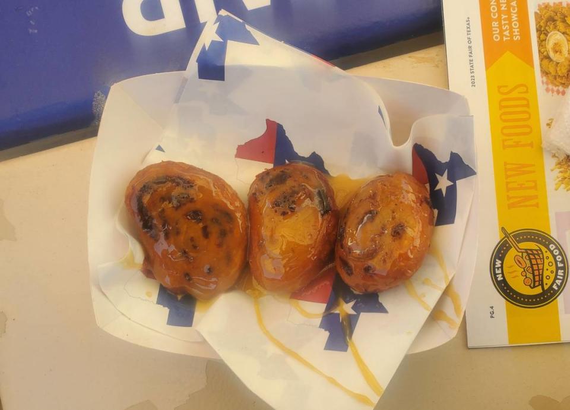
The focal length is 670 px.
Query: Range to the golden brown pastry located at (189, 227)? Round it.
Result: 31 centimetres
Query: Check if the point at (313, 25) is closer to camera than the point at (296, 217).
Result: no
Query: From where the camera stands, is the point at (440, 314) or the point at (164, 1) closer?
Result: the point at (440, 314)
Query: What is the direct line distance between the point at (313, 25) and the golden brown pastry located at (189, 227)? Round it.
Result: 15 centimetres
